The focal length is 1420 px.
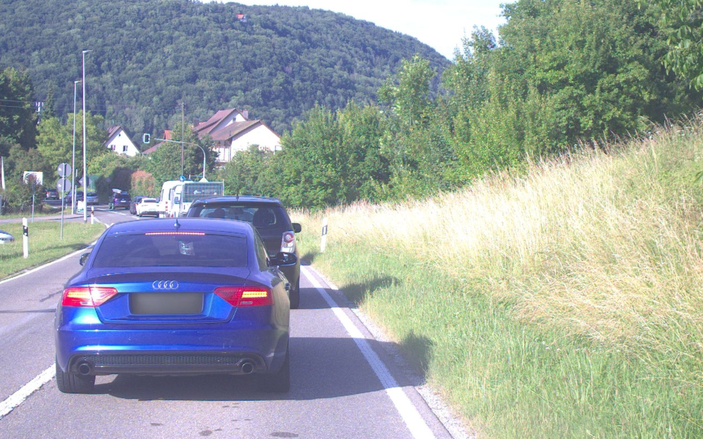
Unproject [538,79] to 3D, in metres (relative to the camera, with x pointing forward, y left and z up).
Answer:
(46.39, -6.12, 4.56)

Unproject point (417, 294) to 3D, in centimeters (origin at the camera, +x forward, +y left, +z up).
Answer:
(1835, -85, -97)

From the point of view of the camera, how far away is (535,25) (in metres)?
46.7

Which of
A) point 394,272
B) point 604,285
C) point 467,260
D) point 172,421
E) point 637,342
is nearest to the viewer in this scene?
point 172,421

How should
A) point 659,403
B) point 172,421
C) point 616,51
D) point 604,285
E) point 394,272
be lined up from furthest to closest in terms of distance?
1. point 616,51
2. point 394,272
3. point 604,285
4. point 172,421
5. point 659,403

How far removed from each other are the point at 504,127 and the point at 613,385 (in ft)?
93.4

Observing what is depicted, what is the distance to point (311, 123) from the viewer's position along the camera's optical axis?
3144 inches

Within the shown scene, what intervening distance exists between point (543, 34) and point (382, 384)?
1460 inches

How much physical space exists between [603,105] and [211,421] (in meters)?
36.8

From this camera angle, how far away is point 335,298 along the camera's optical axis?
22458mm

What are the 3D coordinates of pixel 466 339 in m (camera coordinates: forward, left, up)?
(13.63, -1.10, -1.15)

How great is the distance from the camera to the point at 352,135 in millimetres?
79125

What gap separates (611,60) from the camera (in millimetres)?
46150

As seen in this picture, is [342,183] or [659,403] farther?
[342,183]

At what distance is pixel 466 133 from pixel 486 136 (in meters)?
1.89

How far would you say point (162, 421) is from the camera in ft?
32.4

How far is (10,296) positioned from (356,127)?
57.8 metres

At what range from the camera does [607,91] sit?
46.3 metres

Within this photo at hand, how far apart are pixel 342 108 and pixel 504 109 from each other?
4091 centimetres

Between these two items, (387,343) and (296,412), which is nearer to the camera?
(296,412)

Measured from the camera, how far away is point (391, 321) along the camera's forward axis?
17.6 m

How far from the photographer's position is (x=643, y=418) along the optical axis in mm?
8476
